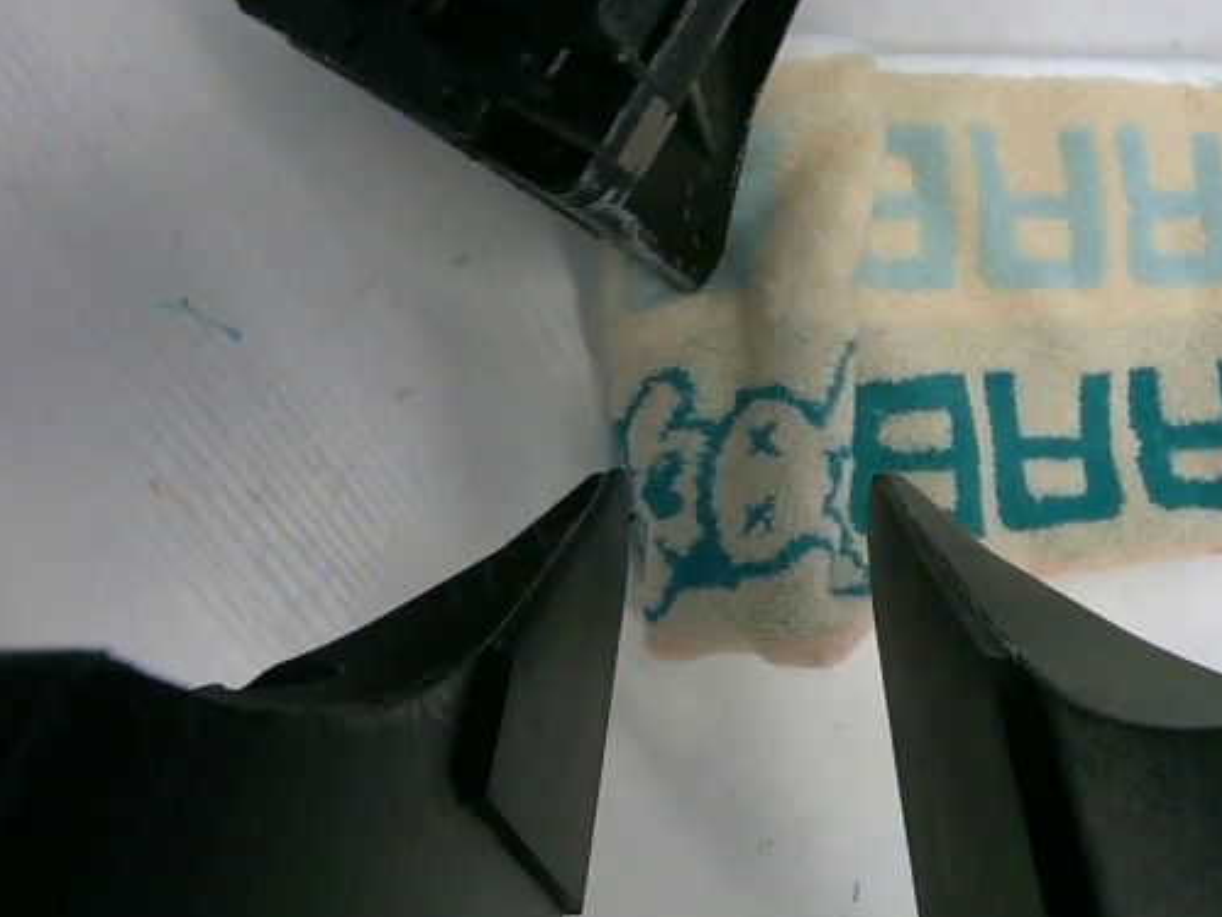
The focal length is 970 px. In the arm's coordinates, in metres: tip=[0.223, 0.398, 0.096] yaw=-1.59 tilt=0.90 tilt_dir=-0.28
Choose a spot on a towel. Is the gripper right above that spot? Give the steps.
Towel: at (1025, 287)
Where the gripper would land: (663, 460)
Error right in the picture ≈ 0.090 m
Error up in the picture ≈ 0.039 m
Picture right, in the arm's axes = (cos(yaw), sin(yaw)) = (cos(-1.59), sin(-1.59)) = (-0.019, -1.000)
Picture up, in the arm's axes = (-sin(yaw), cos(yaw)) = (1.000, -0.019)
Move = error right × picture right + error up × picture up = 0.090 × (-0.019, -1.000) + 0.039 × (1.000, -0.019) = (0.037, -0.091) m
Goal = tip + move = (0.223, 0.398) + (0.037, -0.091) = (0.260, 0.307) m
Length of the move = √(0.037² + (-0.091)²) = 0.098 m
Lined up (within 0.02 m)? 0.098 ≥ 0.02, so no
